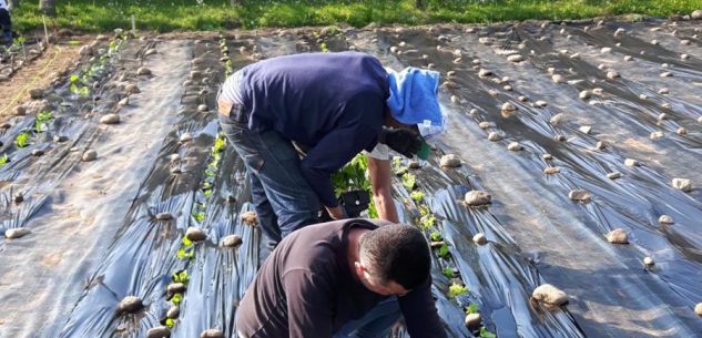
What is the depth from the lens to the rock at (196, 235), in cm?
365.2
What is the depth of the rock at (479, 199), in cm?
398.4
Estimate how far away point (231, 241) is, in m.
3.600
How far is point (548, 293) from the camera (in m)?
3.045
